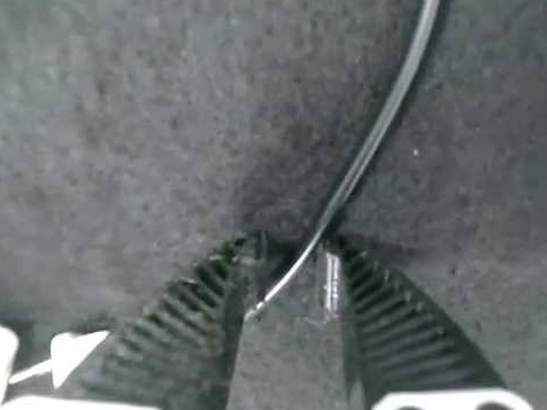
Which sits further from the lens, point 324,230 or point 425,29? Point 324,230
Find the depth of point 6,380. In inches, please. 6 inches
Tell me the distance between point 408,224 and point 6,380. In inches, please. 5 inches
